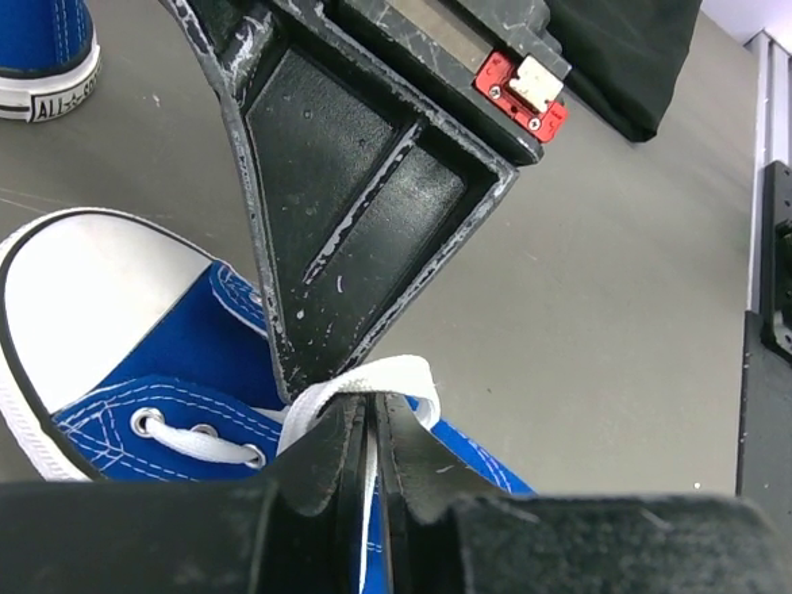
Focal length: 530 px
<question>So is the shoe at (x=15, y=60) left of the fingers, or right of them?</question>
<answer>Left.</answer>
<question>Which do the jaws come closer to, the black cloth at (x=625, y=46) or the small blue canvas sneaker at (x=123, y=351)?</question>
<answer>The small blue canvas sneaker.</answer>
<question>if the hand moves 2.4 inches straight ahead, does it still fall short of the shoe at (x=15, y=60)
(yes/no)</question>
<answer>Yes.</answer>
